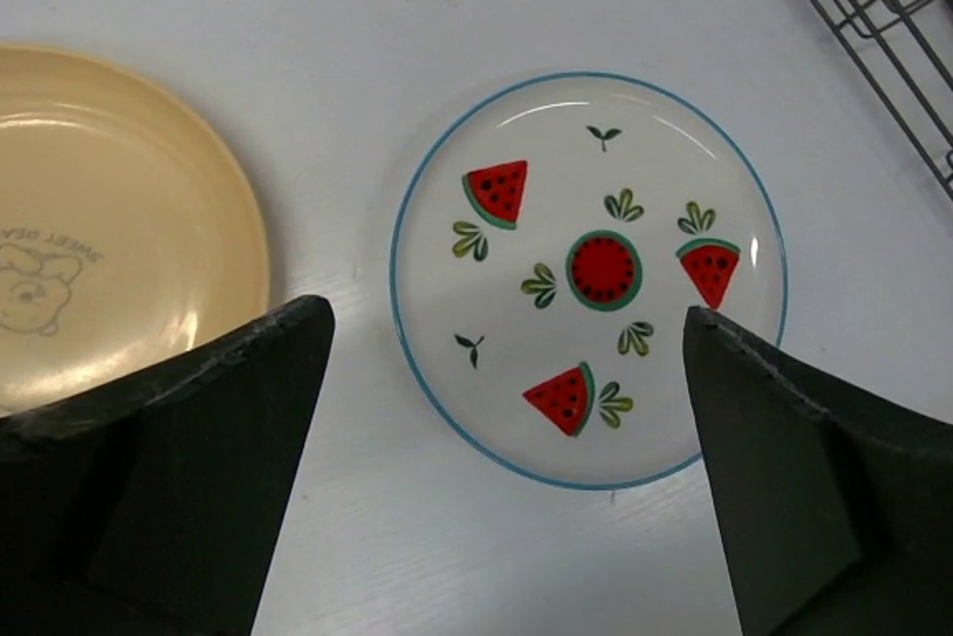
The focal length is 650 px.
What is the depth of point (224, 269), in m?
0.289
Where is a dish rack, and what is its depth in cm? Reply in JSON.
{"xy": [950, 80], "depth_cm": 33.1}
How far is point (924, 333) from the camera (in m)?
0.379
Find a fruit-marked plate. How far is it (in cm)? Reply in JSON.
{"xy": [583, 209], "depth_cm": 33.4}
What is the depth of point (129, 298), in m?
0.282
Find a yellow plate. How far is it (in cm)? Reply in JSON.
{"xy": [134, 245], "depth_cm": 28.5}
